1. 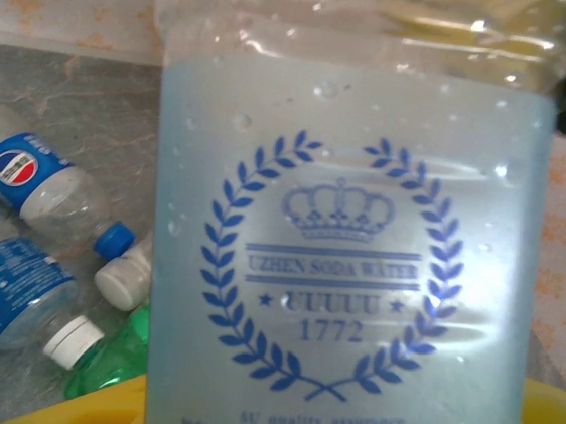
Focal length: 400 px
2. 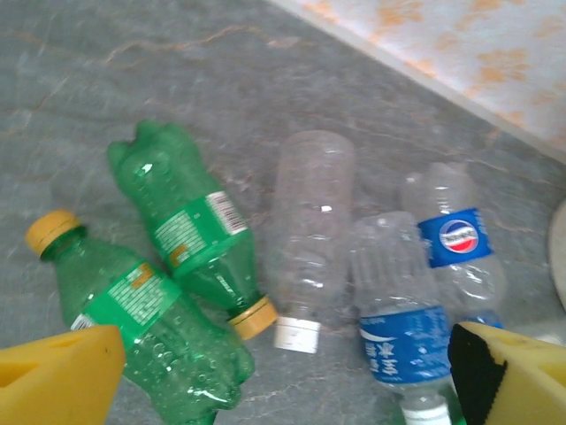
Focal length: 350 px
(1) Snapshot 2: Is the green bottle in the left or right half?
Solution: left
